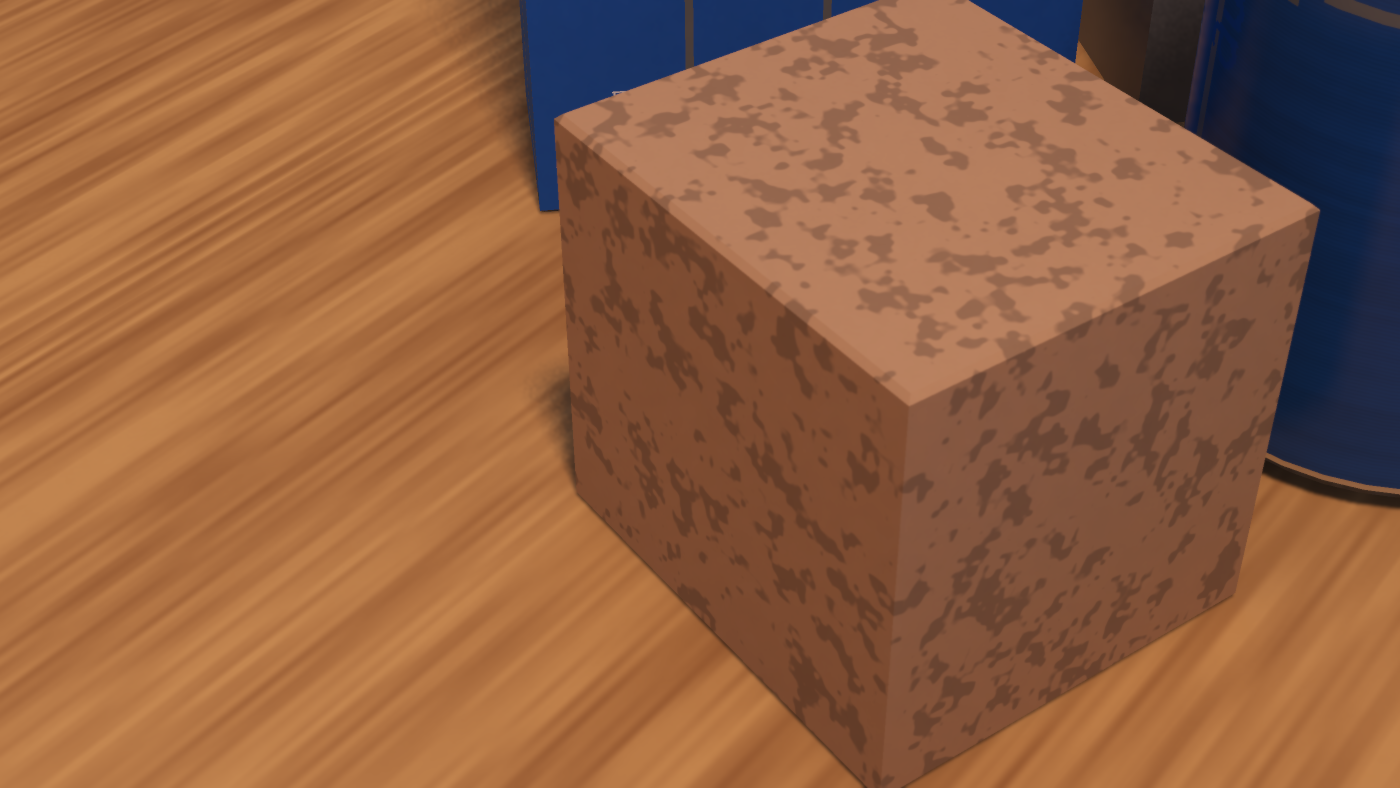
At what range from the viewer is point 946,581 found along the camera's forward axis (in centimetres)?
22.7

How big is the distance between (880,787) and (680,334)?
5.9cm

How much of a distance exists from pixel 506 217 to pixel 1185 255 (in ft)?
0.482

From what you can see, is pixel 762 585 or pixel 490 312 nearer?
pixel 762 585

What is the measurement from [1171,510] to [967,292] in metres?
0.048

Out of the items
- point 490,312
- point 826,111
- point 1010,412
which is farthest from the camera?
point 490,312

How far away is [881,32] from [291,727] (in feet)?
0.380

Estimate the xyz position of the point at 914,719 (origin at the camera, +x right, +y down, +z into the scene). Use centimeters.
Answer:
(2.5, 3.8, 23.9)

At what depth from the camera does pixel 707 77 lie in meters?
0.254

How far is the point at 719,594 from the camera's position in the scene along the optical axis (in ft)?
0.853

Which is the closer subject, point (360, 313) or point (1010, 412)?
point (1010, 412)

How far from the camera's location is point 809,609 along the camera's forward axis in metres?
0.240

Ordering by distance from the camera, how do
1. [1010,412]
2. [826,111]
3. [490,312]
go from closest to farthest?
[1010,412], [826,111], [490,312]

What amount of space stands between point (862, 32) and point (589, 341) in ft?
0.175

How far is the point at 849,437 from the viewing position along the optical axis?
0.714ft

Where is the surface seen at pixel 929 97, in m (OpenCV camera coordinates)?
(0.028, -0.036, 0.250)

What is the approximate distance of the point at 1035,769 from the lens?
0.248 m

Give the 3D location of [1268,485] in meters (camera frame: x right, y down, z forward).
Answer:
(0.081, 0.013, 0.288)

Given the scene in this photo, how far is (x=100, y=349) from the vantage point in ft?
1.032

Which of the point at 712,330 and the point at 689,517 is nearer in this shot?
the point at 712,330

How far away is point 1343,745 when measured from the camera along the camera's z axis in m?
0.251

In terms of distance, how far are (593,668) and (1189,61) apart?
16.6cm

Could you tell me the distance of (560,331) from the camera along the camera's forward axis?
317 mm
